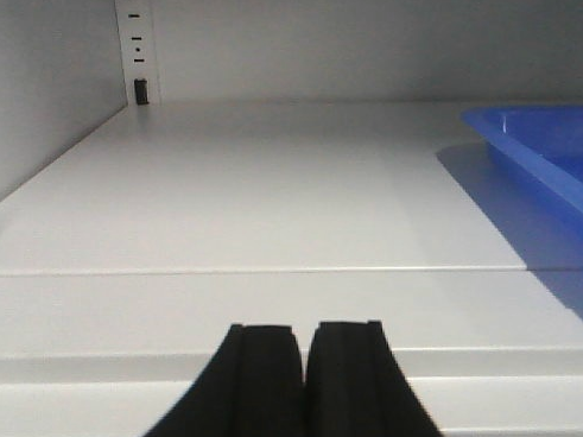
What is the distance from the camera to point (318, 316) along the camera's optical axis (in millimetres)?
212

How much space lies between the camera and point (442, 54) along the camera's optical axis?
1.829 feet

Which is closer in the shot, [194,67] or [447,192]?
[447,192]

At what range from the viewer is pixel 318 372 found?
0.096m

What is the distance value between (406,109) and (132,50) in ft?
0.859

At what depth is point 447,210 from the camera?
30.2 centimetres

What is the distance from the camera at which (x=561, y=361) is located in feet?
0.622

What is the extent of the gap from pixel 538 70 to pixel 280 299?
1.483 feet

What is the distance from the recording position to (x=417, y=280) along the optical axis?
0.234 meters

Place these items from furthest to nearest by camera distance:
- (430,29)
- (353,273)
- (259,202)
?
(430,29)
(259,202)
(353,273)

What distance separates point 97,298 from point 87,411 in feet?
0.193

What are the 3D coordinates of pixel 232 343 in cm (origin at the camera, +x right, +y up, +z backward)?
(-1.1, -2.2, -10.5)

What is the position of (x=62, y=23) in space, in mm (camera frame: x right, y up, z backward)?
(-159, 136, -410)

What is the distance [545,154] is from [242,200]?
197 millimetres

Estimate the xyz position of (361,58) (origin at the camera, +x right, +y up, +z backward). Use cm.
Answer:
(6.7, 15.4, -55.9)

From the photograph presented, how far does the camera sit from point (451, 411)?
17.9 centimetres

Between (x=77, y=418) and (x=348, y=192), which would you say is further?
(x=348, y=192)

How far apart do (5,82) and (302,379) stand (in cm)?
29.5

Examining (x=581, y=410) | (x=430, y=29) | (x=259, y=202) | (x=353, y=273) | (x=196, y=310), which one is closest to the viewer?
(x=581, y=410)

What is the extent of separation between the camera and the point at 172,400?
7.22 inches

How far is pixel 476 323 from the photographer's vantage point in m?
0.206

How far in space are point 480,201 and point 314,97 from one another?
292 mm

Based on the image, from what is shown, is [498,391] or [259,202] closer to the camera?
[498,391]
